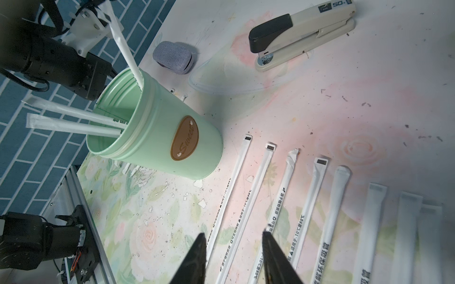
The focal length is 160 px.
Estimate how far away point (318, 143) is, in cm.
21.7
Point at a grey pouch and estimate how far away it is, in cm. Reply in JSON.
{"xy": [173, 56], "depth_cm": 40.4}
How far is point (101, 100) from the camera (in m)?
0.212
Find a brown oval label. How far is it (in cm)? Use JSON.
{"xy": [185, 141], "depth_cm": 21.0}
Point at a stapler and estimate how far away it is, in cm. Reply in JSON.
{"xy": [282, 38], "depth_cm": 24.8}
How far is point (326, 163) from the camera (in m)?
0.205
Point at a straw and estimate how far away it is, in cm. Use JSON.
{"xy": [95, 118], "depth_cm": 19.1}
